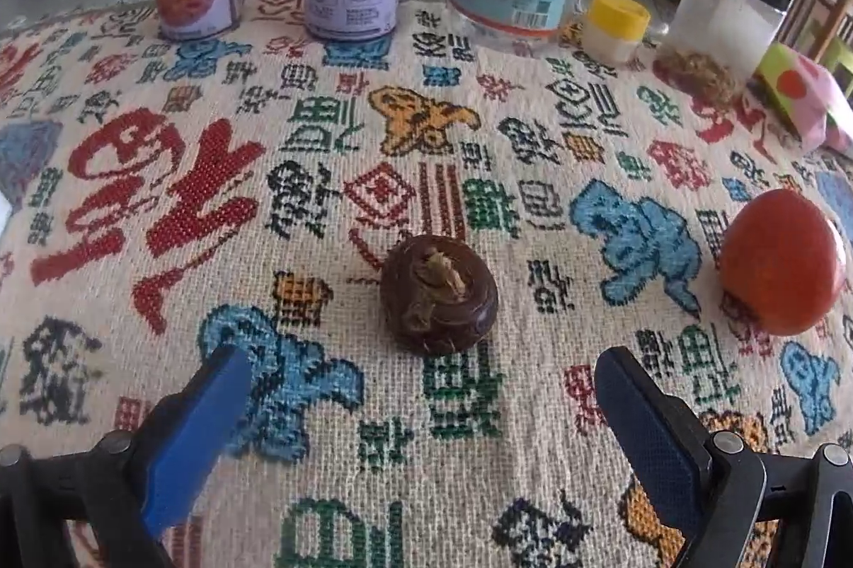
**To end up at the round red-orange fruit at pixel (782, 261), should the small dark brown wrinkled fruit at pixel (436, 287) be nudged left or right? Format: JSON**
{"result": "right"}

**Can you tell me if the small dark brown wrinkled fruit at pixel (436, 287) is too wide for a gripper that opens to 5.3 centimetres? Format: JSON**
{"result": false}

